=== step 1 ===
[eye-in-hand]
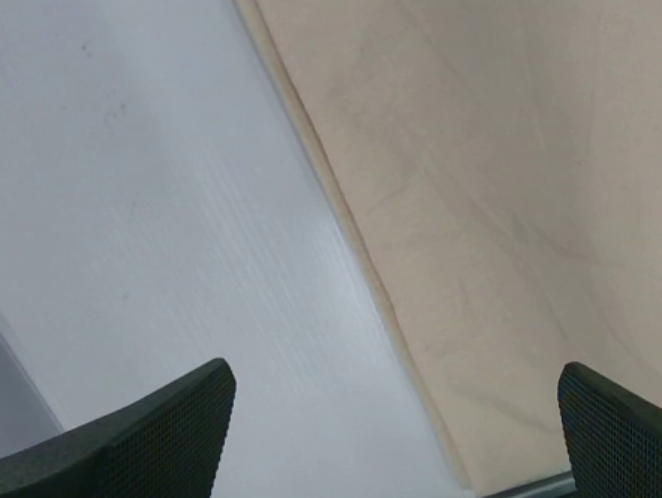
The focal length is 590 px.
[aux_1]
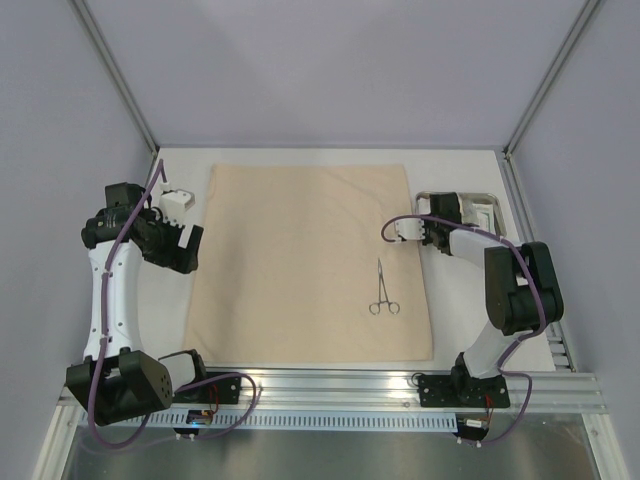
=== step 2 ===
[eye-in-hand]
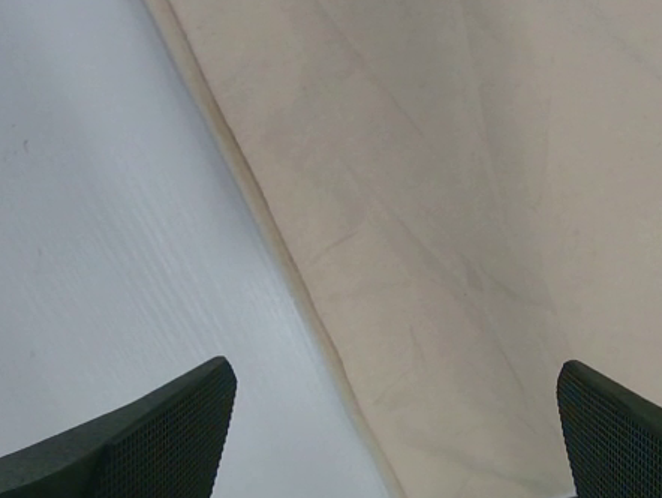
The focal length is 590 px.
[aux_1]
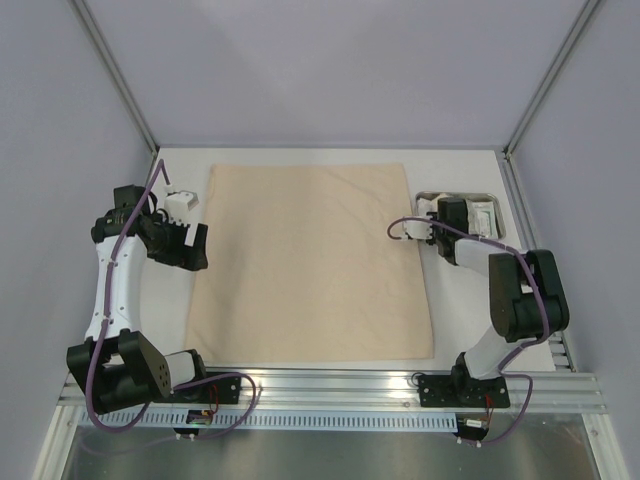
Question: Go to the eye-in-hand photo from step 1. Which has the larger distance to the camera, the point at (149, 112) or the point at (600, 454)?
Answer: point at (149, 112)

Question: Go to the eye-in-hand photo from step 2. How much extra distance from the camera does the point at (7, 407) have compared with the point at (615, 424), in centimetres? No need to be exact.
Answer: 20

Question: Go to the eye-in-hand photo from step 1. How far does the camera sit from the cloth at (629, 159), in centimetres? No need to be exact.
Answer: 29

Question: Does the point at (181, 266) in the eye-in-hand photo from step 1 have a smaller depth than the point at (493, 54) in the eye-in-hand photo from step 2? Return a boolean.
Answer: False

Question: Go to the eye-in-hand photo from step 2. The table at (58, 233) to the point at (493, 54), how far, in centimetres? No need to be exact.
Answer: 21

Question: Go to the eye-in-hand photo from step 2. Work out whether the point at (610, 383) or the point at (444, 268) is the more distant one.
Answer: point at (444, 268)

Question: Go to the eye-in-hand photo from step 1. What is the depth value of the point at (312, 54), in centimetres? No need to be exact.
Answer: 29

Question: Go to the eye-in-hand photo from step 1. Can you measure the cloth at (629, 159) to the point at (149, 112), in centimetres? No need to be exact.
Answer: 24

